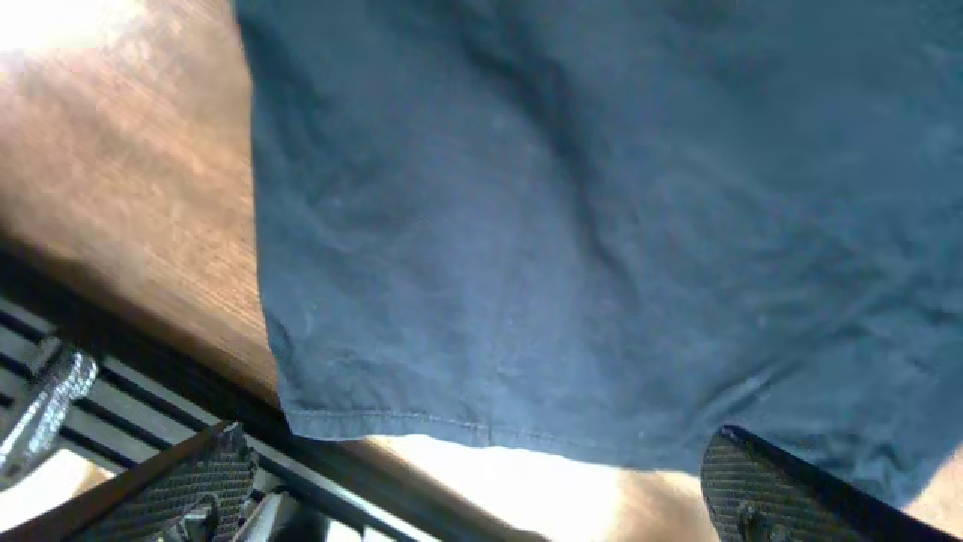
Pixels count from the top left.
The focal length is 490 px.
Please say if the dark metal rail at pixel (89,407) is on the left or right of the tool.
left
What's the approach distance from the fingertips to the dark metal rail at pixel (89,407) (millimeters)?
86 millimetres
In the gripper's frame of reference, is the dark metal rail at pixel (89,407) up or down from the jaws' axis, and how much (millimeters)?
65 millimetres down
